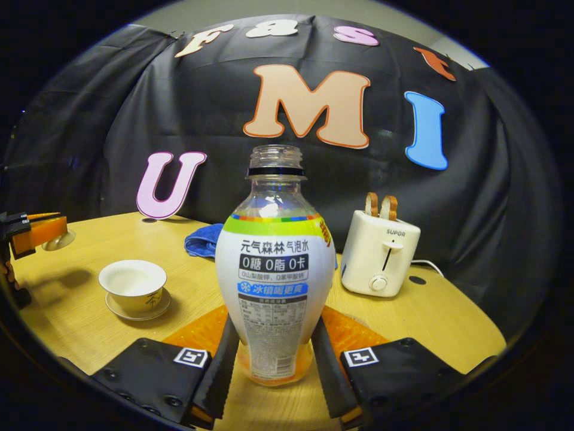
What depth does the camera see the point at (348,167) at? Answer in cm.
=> Seen from the camera, the point at (348,167) lies at a depth of 53.6 cm.
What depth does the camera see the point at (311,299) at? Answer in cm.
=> Seen from the camera, the point at (311,299) lies at a depth of 7.5 cm.
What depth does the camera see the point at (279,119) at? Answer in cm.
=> Seen from the camera, the point at (279,119) lies at a depth of 54.1 cm.
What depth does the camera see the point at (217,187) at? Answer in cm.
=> Seen from the camera, the point at (217,187) lies at a depth of 64.0 cm.
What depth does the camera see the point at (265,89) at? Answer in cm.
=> Seen from the camera, the point at (265,89) lies at a depth of 51.9 cm.
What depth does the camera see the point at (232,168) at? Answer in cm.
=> Seen from the camera, the point at (232,168) lies at a depth of 61.3 cm.
